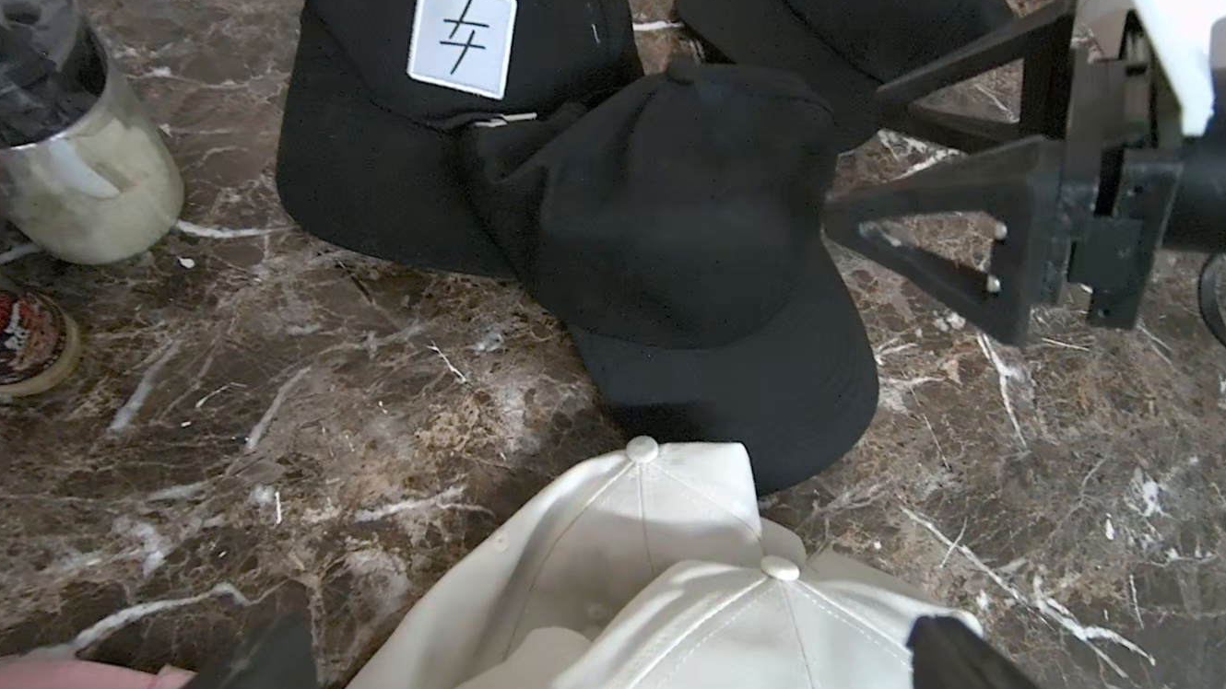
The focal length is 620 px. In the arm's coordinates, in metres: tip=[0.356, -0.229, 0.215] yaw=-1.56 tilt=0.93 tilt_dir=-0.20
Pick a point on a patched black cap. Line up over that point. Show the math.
Patched black cap: pixel (462, 22)
Where the gripper would land: (487, 614)
Error right in the image ~ -0.036 m
Error up in the image ~ 0.253 m
Image right, in the arm's axes = (cos(yaw), sin(yaw)) = (cos(-1.56), sin(-1.56)) = (0.011, -1.000)
Image up, in the arm's axes = (-sin(yaw), cos(yaw)) = (1.000, 0.011)
Move = error right * image right + error up * image up = -0.036 * (0.011, -1.000) + 0.253 * (1.000, 0.011) = (0.253, 0.039) m
New position = tip + move = (0.356, -0.229) + (0.253, 0.039) = (0.609, -0.190) m
Distance to move = sqrt(0.253**2 + 0.039**2) = 0.256 m
Lined up to begin with (within 0.02 m)? 0.256 >= 0.02, so no
